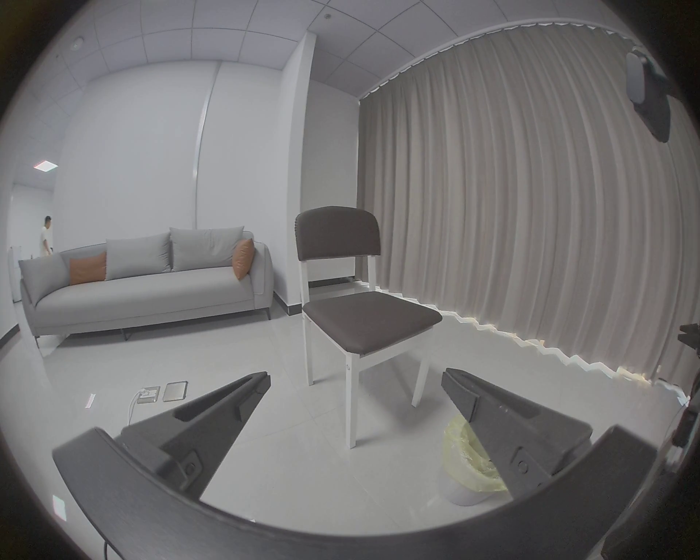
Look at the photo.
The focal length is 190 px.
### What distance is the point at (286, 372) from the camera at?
0.90 m.

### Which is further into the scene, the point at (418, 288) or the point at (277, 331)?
The point at (418, 288).

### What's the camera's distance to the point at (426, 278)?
1.81 m.

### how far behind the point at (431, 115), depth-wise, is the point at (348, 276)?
1.32 m.

